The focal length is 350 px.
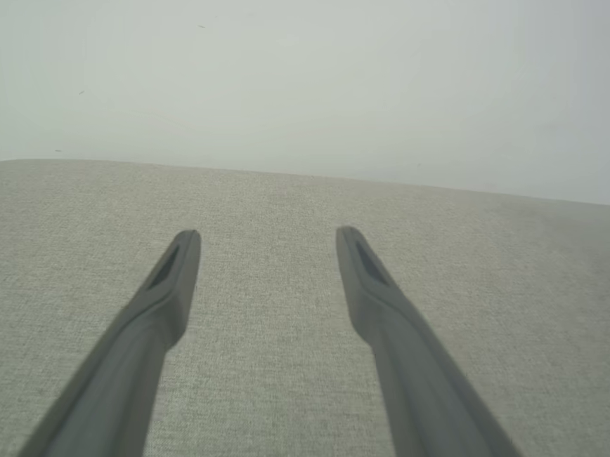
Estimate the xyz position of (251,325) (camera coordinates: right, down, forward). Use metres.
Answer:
(-0.036, 0.066, 0.236)

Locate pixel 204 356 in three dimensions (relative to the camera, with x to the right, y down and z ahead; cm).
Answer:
(-6.2, 7.9, 21.1)

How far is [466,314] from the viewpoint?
27.1cm

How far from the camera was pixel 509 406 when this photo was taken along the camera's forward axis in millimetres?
216

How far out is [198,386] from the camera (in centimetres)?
19.7

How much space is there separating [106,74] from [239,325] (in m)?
0.528

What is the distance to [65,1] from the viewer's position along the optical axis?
47.5 centimetres

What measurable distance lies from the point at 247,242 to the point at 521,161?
63.2cm

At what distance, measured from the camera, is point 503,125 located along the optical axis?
0.647 meters

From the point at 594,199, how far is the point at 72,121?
3.488ft

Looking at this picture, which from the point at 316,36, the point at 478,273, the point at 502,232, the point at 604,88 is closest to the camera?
the point at 478,273

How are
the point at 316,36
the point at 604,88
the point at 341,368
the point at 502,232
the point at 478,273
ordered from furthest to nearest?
1. the point at 604,88
2. the point at 316,36
3. the point at 502,232
4. the point at 478,273
5. the point at 341,368

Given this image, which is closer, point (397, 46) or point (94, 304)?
point (94, 304)

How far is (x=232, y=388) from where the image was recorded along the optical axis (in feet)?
0.654

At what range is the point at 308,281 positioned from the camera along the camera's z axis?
0.278m

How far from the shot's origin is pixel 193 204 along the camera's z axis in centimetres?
35.7

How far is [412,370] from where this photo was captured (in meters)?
0.065

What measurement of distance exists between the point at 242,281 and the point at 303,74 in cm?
42.7

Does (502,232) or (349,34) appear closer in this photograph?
(502,232)

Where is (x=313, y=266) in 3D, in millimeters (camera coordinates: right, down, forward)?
(7, 31, 293)

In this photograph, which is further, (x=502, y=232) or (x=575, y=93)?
(x=575, y=93)

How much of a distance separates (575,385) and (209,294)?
0.257 m

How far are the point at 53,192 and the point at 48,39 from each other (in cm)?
33.4
